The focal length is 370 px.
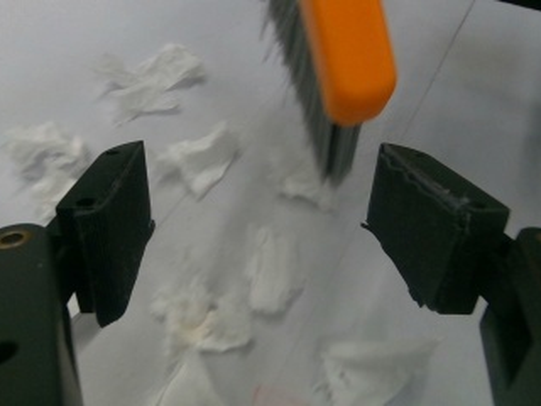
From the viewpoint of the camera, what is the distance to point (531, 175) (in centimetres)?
23.8

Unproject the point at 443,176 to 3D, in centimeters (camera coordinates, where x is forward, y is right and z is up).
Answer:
(9.3, 4.2, 0.6)

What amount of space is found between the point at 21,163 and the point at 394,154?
20.5 centimetres

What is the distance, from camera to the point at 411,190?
0.312 feet

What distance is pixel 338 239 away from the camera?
0.201 m

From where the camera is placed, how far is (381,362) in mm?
167

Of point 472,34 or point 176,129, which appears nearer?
point 176,129

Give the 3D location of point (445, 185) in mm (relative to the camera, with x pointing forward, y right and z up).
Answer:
(89, 40, 4)

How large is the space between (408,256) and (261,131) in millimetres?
162

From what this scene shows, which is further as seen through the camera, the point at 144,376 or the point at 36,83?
the point at 36,83

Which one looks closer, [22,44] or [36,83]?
[36,83]

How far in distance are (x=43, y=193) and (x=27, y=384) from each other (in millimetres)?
185

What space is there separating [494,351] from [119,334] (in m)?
0.147

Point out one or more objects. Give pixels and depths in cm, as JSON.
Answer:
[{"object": "scraps", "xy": [202, 159], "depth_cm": 21.4}]

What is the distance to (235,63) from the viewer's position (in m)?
0.280

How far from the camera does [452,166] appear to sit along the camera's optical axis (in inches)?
9.32

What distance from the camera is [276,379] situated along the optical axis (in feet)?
0.521

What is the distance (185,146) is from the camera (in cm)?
22.1
